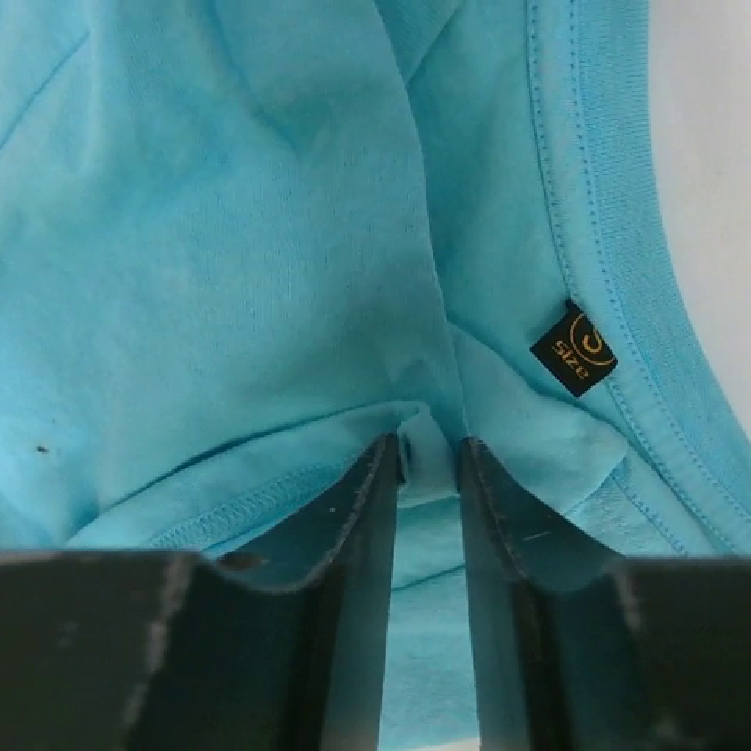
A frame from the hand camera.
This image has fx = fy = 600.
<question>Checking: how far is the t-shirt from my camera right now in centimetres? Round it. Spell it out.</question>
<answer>Fourteen centimetres</answer>
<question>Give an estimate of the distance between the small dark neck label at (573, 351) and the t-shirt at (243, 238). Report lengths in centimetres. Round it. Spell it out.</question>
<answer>Eight centimetres</answer>
